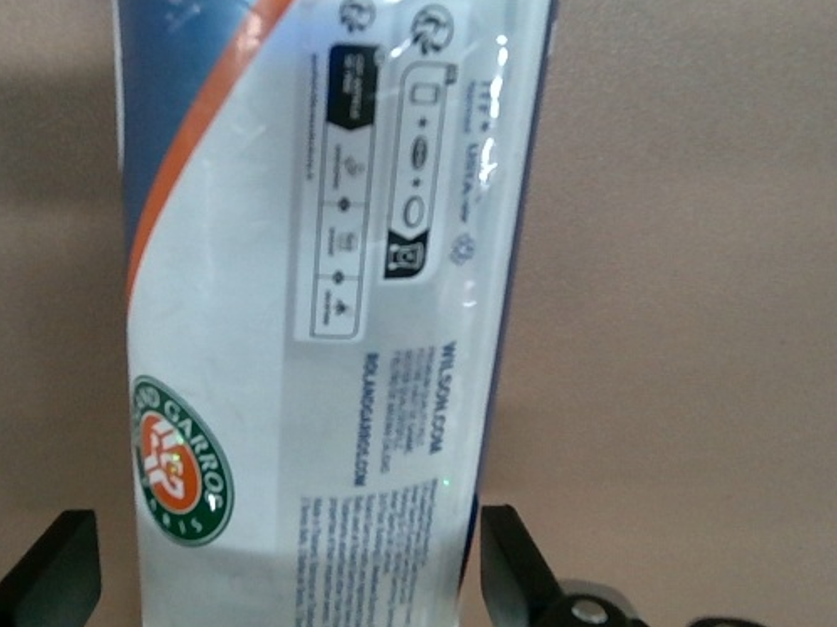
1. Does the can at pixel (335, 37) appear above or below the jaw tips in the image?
Above.
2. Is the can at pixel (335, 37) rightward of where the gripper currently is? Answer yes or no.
Yes.
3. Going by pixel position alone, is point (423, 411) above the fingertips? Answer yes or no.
Yes.
